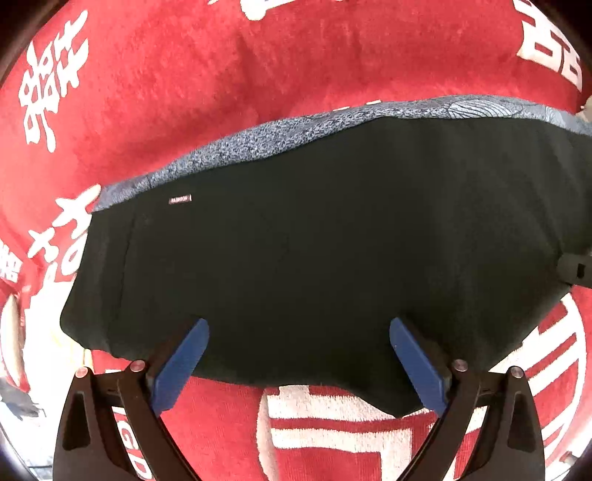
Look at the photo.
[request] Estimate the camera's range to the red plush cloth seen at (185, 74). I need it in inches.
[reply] 6.4
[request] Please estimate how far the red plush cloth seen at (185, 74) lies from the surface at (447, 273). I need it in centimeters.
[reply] 28.8
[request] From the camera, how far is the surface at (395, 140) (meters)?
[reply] 0.152
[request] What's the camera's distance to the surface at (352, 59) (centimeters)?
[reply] 17.0
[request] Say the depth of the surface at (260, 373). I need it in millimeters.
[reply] 123
